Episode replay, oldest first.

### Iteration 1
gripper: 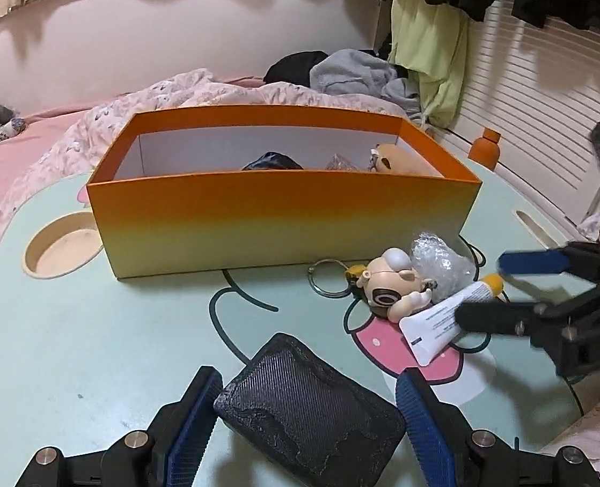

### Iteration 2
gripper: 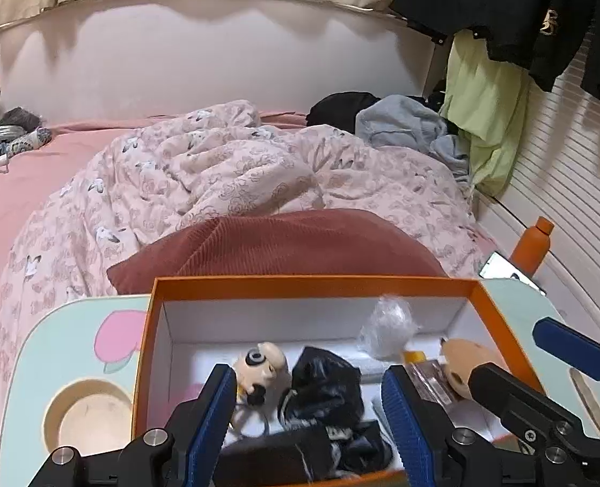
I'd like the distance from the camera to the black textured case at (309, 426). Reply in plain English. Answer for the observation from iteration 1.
Its depth is about 83 mm.
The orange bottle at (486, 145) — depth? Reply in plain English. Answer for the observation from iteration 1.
Approximately 652 mm.
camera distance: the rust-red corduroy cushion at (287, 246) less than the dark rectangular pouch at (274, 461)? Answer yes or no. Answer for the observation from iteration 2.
no
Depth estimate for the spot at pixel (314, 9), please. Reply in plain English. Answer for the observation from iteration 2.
Depth: 1025 mm.
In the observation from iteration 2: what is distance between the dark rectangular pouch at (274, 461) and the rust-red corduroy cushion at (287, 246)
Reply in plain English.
I get 217 mm.
